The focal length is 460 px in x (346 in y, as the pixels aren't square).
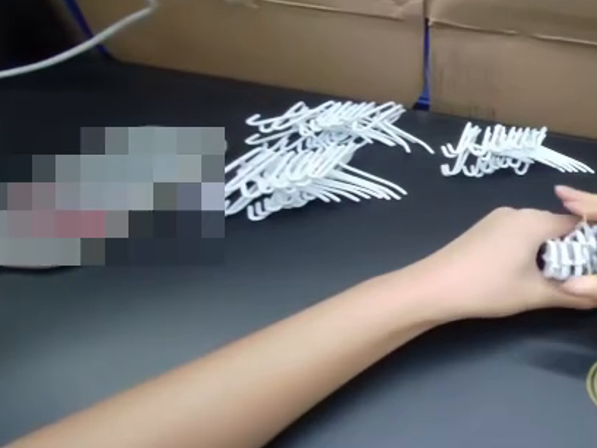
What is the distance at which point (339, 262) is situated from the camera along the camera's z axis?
374 millimetres

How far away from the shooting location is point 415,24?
38.7cm

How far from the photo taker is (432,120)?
518 mm

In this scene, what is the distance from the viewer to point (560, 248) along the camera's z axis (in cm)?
21.6

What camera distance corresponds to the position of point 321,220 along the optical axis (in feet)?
1.213

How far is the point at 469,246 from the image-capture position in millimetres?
244

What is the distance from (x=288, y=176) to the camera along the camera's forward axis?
1.162 feet

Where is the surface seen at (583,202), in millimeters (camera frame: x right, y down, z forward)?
(139, -9, 211)

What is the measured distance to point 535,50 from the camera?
1.146 feet

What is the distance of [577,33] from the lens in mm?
316

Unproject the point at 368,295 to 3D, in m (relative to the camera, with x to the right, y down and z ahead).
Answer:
(0.033, 0.047, 0.243)
